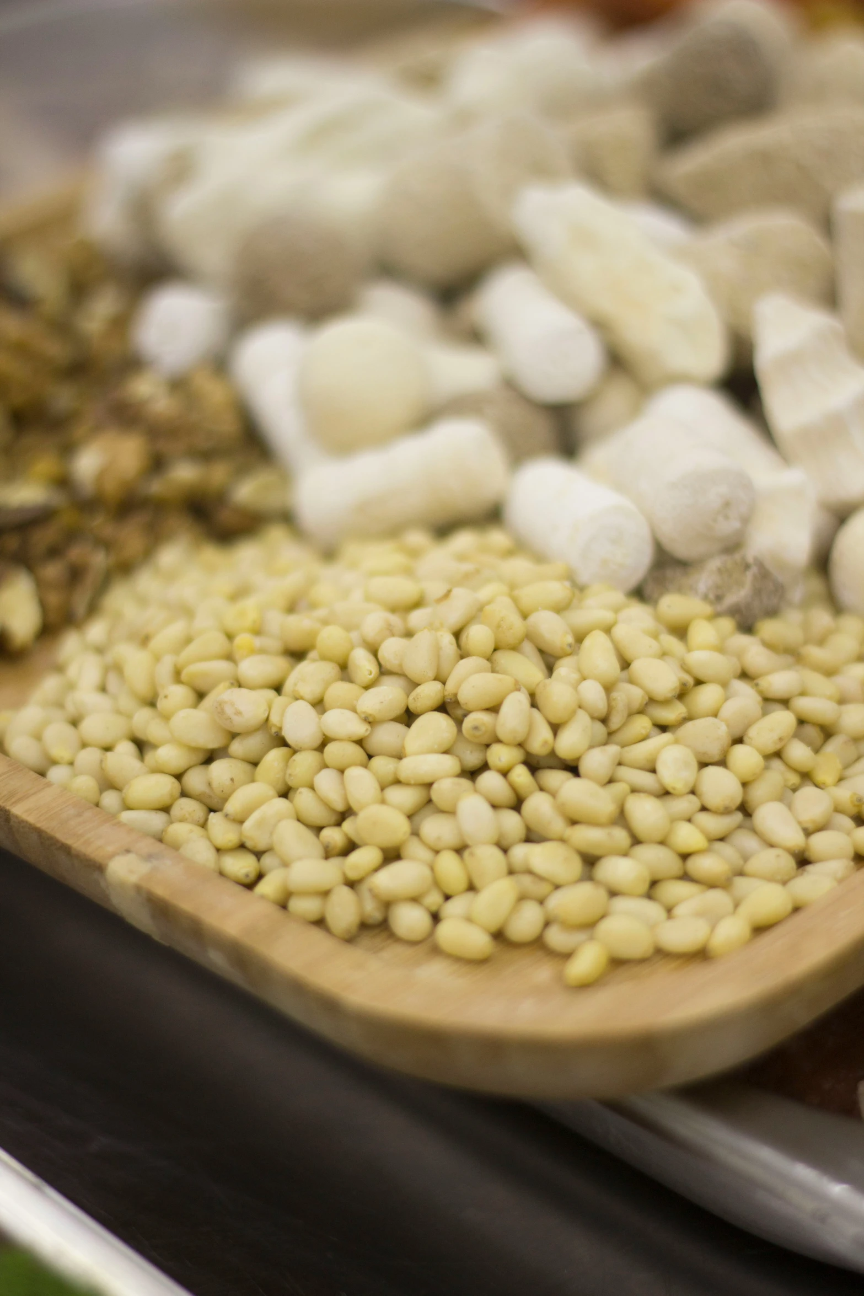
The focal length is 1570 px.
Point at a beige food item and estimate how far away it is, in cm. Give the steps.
Position in the image: (622, 283)
Endpoints: (524, 189), (718, 376)
Apparent span = √((718 − 524)² + (376 − 189)²) = 269 px
True span ≈ 5.5 cm
Distance from the camera = focal length × true span / apparent span = 1570 × 5.5 / 269 = 32.1 cm
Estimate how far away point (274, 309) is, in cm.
35.8
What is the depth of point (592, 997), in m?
0.23
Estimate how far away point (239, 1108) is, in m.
0.26
